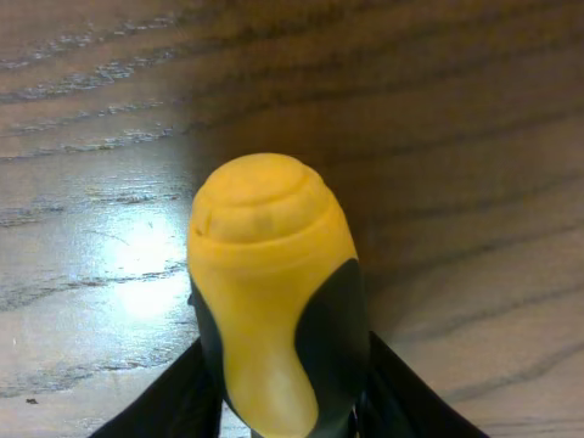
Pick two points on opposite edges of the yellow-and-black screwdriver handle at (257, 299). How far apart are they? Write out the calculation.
Real size ~ 3.1 cm
Edges: (195, 308), (360, 285)
Size in the image = sqrt((360 - 195)**2 + (308 - 285)**2) = 167 px
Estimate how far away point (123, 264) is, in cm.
8.6
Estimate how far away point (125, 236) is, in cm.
8.3
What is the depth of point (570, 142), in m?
0.075
